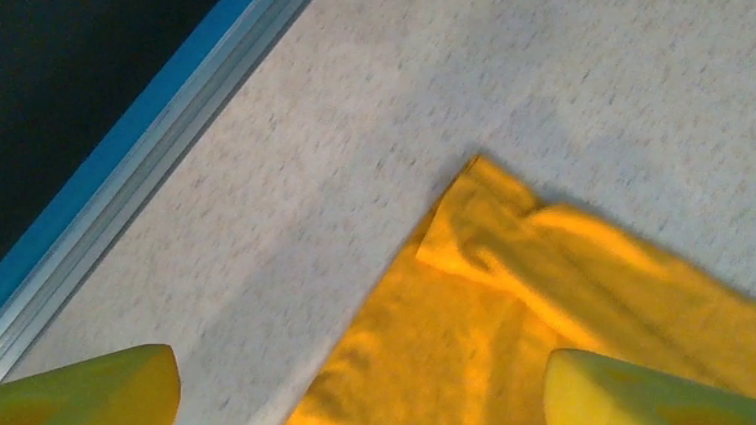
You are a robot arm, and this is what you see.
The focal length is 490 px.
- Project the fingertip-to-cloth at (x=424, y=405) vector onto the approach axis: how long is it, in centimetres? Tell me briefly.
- 15.0 cm more.
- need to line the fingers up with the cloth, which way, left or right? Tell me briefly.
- I'm going with right.
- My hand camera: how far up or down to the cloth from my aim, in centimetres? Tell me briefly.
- Move 18.9 cm down.
